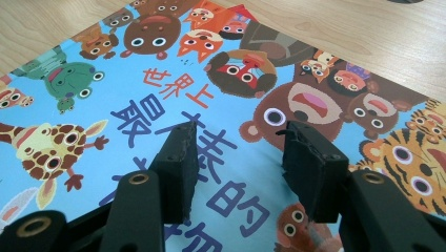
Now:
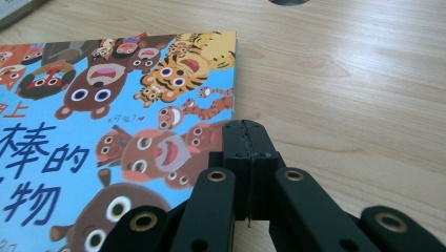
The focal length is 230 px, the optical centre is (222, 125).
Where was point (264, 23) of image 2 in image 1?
[370, 18]
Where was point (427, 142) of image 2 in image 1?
out of view
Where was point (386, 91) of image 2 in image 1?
out of view
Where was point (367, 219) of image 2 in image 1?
on the gripper
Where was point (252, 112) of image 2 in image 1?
hidden
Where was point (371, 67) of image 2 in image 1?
out of view
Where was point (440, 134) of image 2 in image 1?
out of view
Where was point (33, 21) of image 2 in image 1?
out of view
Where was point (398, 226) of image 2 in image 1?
on the gripper
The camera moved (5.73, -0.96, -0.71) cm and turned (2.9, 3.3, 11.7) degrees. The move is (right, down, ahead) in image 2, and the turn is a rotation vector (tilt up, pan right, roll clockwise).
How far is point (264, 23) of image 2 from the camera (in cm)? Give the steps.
Match in image 1: (370, 18)
Lens distortion: small
With the camera's turn undone = (370, 18) rotated by (-2.9, -3.3, -11.7) degrees = (327, 10)
Disparity in x = 327 - 264 = 63 px
Pixels from centre = 327 - 222 = 105 px
Depth = (focal length * move right - pixels from centre * move ahead) / disparity = (230 * 5.73 - 105 * (-0.71)) / 63 = (1317.9 - (-74.55)) / 63 = 1392.45 / 63 = 22.1 cm
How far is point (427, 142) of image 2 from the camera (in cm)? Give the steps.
Match in image 1: out of view, so can't triangulate
Depth ≈ 13.5 cm
